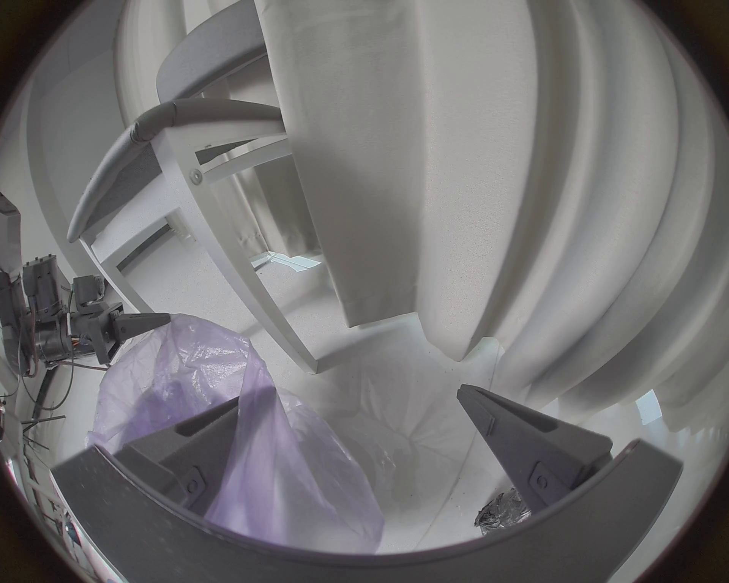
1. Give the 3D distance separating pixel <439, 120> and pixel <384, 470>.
That's roughly 459 mm.
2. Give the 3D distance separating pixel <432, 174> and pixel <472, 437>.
That's roughly 387 mm.
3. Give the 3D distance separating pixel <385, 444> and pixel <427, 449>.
That's roughly 68 mm.
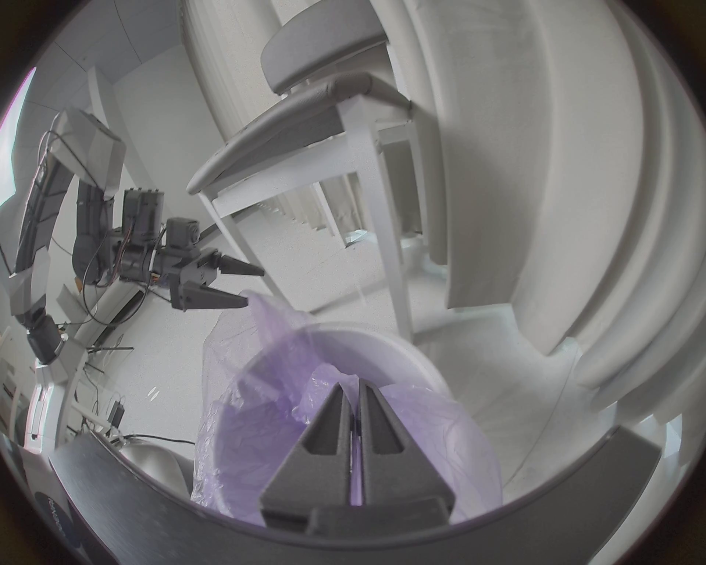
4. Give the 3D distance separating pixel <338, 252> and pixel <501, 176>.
That's roughly 619 mm.
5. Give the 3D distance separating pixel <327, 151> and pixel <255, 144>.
That's roughly 87 mm.
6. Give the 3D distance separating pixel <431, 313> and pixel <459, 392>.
That's roughly 190 mm.
